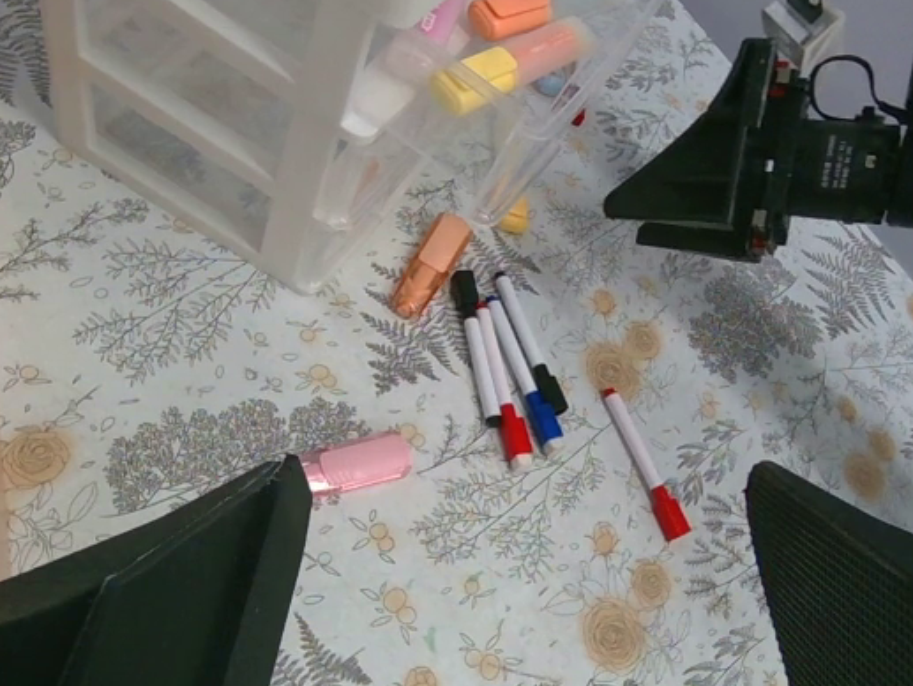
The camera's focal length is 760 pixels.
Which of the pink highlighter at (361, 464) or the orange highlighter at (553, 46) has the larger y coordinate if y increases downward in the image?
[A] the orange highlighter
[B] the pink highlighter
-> [B]
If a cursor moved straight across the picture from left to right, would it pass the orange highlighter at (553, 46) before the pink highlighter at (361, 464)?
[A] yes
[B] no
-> [B]
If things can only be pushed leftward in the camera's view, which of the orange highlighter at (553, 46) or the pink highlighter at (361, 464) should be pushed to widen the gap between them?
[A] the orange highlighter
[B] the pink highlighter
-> [B]
